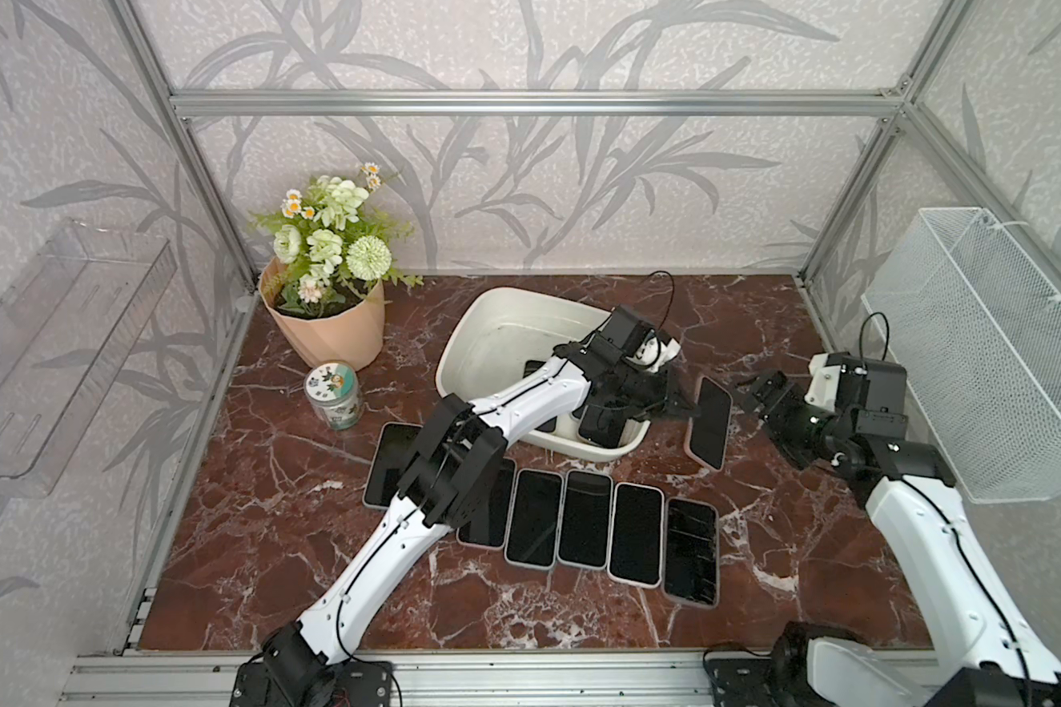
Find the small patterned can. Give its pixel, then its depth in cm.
(333, 390), 94.9 cm
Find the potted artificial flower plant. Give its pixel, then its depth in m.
(323, 289), 0.951 m
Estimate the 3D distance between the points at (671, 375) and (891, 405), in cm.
29.9
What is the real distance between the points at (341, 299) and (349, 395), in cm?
15.7
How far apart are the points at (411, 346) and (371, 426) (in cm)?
18.0
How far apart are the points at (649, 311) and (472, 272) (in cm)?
37.5
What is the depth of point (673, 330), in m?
1.140
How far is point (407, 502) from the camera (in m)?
0.664
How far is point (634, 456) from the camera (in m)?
0.969
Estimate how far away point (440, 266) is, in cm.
125.7
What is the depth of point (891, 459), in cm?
56.1
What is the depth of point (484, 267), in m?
1.263
